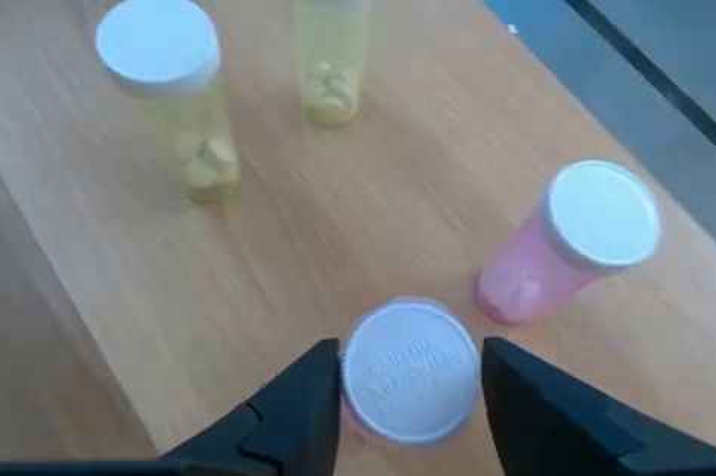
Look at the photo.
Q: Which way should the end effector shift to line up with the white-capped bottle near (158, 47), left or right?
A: left
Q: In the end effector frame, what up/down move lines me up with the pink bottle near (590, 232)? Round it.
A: 1 inch up
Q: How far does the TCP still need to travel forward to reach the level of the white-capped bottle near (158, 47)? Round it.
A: 1 inch
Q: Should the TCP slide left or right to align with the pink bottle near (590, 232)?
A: right
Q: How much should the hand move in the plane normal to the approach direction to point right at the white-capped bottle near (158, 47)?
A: left: 5.9 cm, up: 6.5 cm
